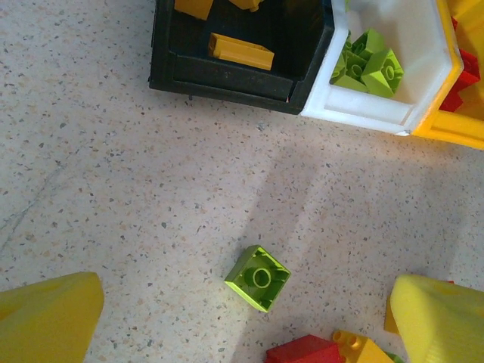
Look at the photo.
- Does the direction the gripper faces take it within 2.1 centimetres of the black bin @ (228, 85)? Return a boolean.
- False
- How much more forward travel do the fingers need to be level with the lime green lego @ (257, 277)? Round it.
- 8 centimetres
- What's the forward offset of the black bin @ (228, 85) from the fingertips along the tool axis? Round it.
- 16 centimetres
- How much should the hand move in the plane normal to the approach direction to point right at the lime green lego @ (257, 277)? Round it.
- Right by 1 centimetre and down by 8 centimetres
